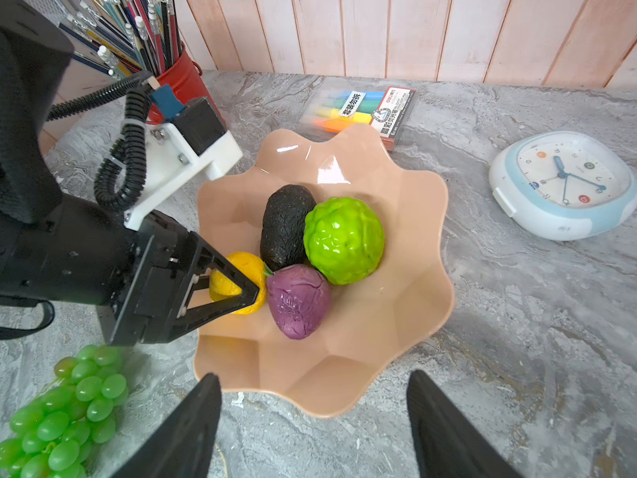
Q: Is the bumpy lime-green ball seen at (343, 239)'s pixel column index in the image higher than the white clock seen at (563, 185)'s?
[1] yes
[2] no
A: [2]
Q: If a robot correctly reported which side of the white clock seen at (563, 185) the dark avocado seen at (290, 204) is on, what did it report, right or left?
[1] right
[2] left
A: [2]
